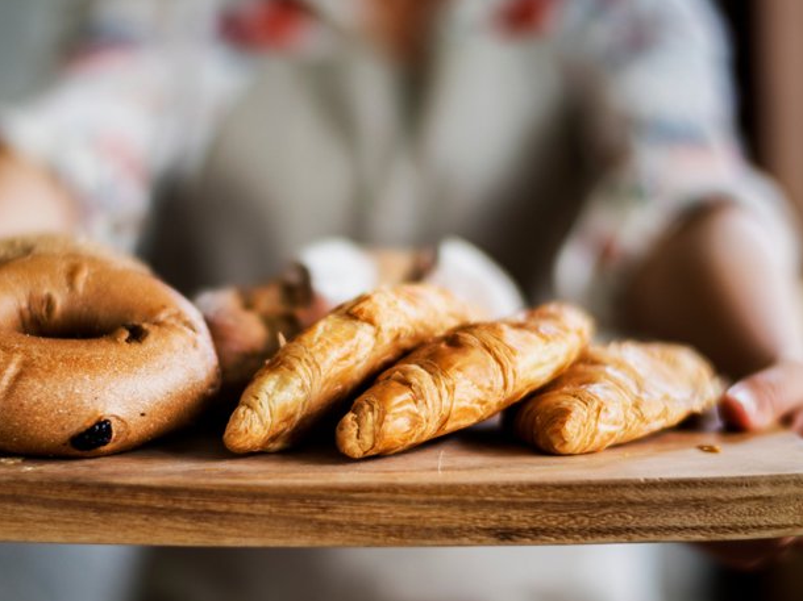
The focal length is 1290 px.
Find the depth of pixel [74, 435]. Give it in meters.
0.429
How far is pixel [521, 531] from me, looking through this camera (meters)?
0.418
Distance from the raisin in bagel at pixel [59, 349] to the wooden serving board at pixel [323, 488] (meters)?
0.101
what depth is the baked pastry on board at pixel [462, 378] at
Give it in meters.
0.434
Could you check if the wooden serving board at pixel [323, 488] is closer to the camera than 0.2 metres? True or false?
False
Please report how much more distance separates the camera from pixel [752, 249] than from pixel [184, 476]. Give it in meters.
0.212
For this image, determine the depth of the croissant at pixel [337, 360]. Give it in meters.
0.440
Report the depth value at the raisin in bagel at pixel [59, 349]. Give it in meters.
0.434
